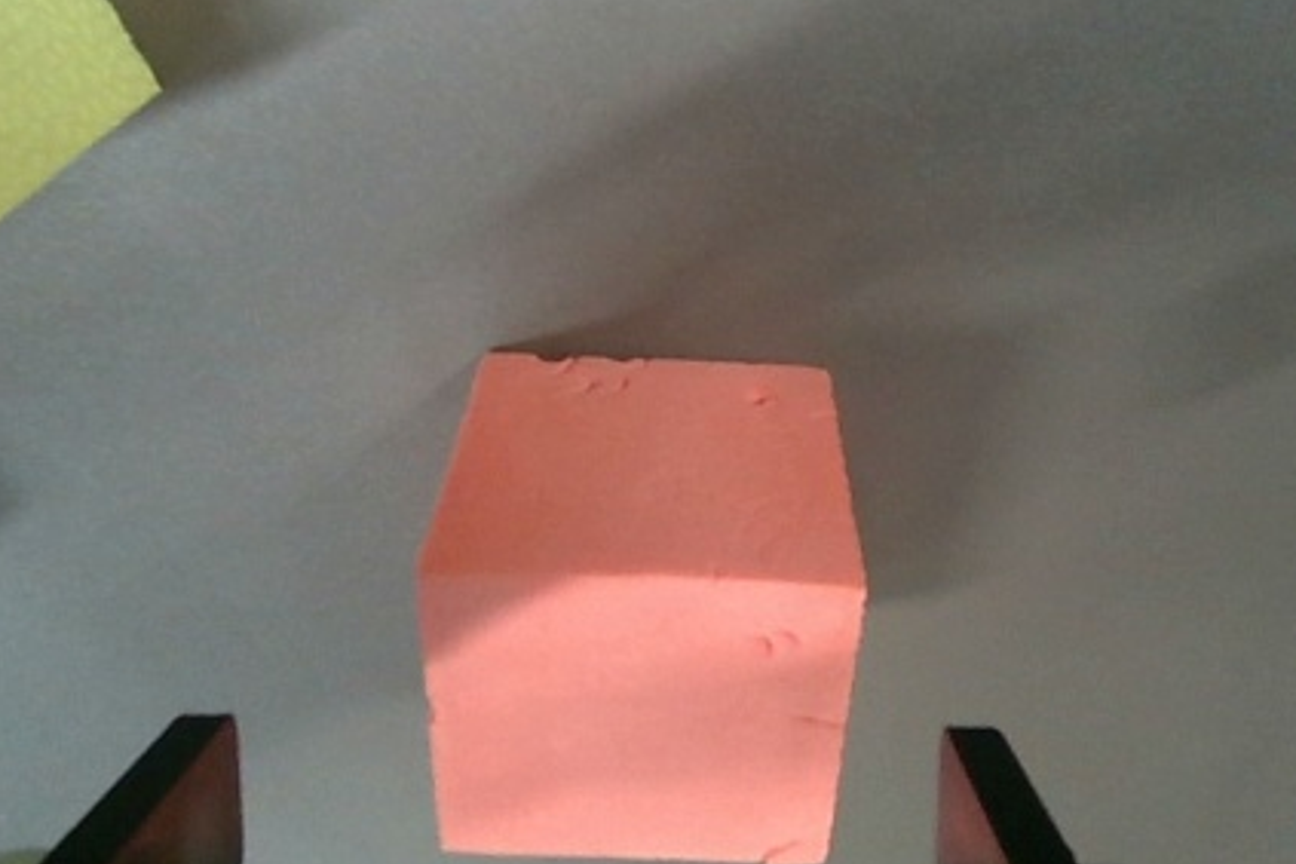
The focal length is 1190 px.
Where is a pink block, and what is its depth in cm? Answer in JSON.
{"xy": [638, 571], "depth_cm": 16.2}
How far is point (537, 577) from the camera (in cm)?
16.1
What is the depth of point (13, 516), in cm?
23.3
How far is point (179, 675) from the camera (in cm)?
25.3
